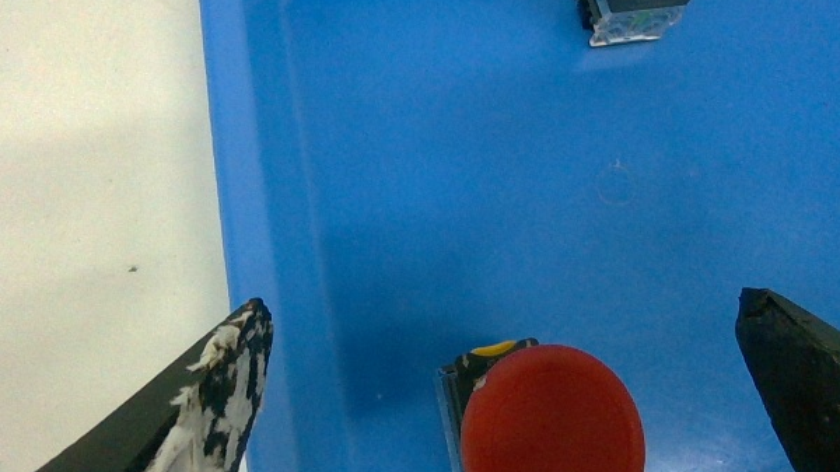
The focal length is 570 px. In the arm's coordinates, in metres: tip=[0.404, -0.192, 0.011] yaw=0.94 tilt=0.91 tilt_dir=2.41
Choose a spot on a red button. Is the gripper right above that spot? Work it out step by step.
Red button: at (549, 432)
Going straight down, the gripper lands at: (467, 353)
Gap right in the image ≈ 0.011 m
Gap up in the image ≈ -0.019 m
Image right, in the arm's axes = (cos(yaw), sin(yaw)) = (cos(0.94), sin(0.94)) = (0.590, 0.808)
Image up, in the arm's axes = (-sin(yaw), cos(yaw)) = (-0.808, 0.590)
Move = gap right * image right + gap up * image up = 0.011 * (0.590, 0.808) + (-0.019) * (-0.808, 0.590) = (0.022, -0.002) m
Target = tip + move = (0.404, -0.192) + (0.022, -0.002) = (0.426, -0.194) m
Length of the move = sqrt(0.022^2 + (-0.002)^2) = 0.022 m
Lined up (within 0.02 m)? 0.022 >= 0.02, so no
